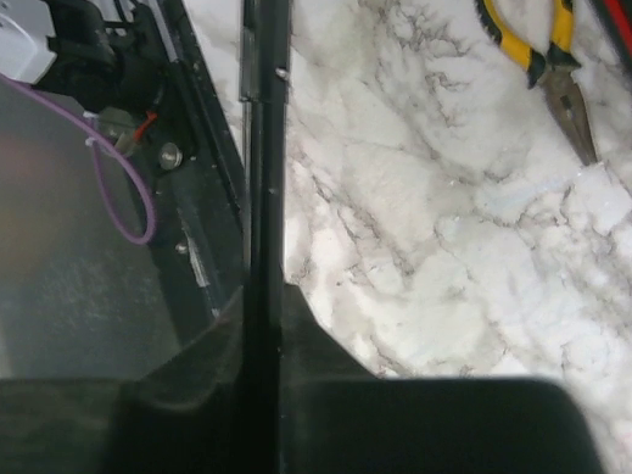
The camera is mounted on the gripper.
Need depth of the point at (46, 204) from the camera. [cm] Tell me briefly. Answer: The depth of the point at (46, 204) is 63.4 centimetres.
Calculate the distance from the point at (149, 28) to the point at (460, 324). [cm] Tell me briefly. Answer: Measured in 3D, the distance from the point at (149, 28) to the point at (460, 324) is 45.3 centimetres.
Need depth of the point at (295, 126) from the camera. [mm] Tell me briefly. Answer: The point at (295, 126) sits 449 millimetres from the camera.
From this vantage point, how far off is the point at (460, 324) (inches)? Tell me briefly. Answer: Seen from the camera, the point at (460, 324) lies at a depth of 14.9 inches.
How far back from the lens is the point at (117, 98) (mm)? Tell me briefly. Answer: The estimated depth of the point at (117, 98) from the camera is 470 millimetres.
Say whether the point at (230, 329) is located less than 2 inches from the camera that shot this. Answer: No.
